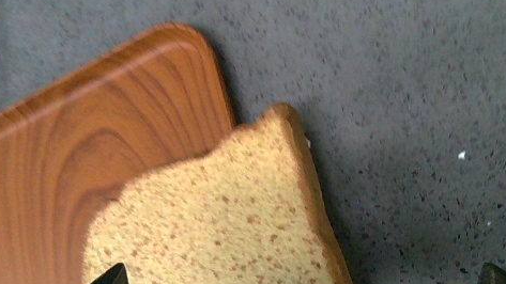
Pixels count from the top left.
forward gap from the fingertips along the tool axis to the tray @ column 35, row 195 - 6.0 in
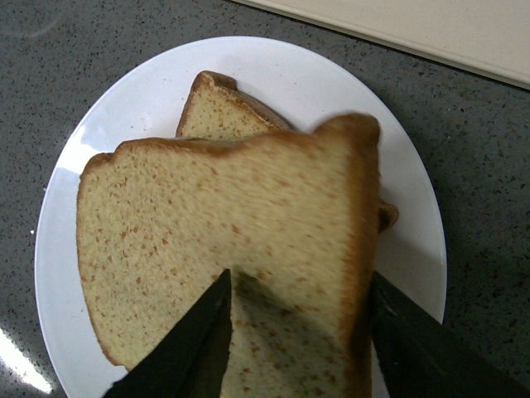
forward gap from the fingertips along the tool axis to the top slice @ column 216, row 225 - 0.6 in
